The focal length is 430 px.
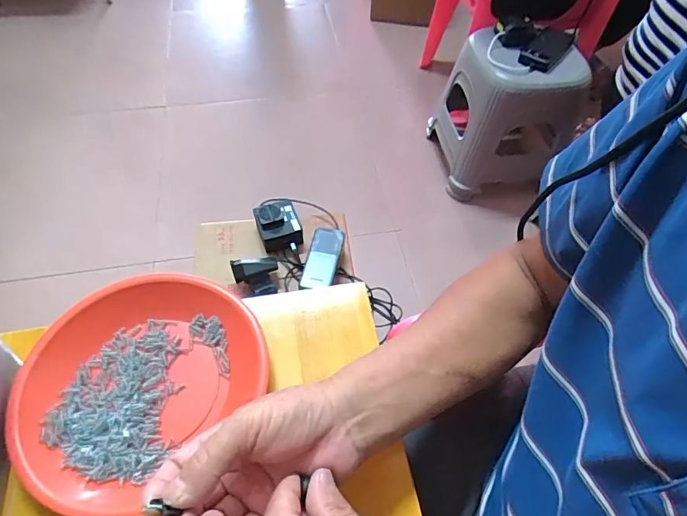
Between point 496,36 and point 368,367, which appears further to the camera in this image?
point 496,36

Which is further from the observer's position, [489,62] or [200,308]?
[489,62]

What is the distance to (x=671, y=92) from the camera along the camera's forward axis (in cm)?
23.0

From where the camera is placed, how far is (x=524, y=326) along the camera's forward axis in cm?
36.0

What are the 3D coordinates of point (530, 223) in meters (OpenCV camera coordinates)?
(0.496, -0.092, 1.137)

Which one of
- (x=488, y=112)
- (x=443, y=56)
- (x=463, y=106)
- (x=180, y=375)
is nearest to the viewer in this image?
(x=180, y=375)

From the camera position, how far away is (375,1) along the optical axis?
177.6 centimetres

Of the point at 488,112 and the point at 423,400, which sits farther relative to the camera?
the point at 488,112

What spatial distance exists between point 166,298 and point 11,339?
13.7 cm

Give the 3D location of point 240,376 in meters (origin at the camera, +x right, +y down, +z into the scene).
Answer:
(-0.089, 0.103, 0.375)

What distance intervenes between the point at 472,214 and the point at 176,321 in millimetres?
931

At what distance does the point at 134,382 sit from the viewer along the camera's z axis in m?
0.366

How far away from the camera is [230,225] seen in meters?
0.806

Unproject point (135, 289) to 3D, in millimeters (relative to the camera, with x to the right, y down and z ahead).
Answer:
(-191, 29, 399)

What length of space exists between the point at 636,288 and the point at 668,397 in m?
0.058

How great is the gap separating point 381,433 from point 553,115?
1012 mm

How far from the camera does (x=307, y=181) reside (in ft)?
5.797

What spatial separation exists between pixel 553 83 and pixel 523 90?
0.079 meters

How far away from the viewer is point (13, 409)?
1.110 ft

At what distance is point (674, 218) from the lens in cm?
21.6

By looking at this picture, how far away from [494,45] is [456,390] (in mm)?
962

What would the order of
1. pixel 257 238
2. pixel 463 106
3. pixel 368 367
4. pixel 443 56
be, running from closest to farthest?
pixel 368 367
pixel 257 238
pixel 463 106
pixel 443 56

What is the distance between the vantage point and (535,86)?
3.153ft
